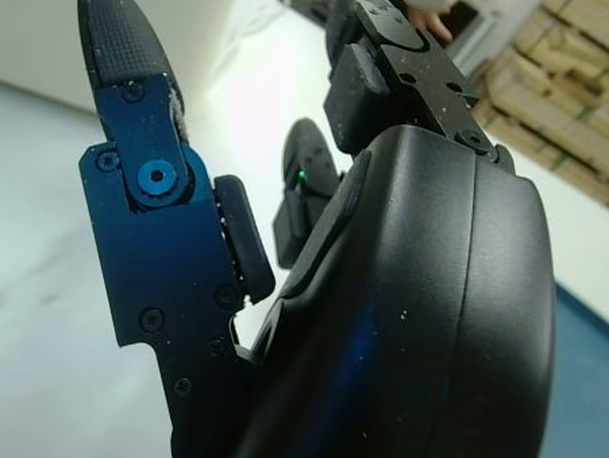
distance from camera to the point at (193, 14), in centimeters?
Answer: It's roughly 18.9 cm from the lens.
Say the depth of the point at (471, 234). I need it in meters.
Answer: The point at (471, 234) sits about 0.067 m away.
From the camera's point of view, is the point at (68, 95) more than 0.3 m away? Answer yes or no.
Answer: no
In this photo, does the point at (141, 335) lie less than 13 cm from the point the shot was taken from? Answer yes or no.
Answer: yes
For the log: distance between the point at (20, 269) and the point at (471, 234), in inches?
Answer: Somewhere around 6.3 in.
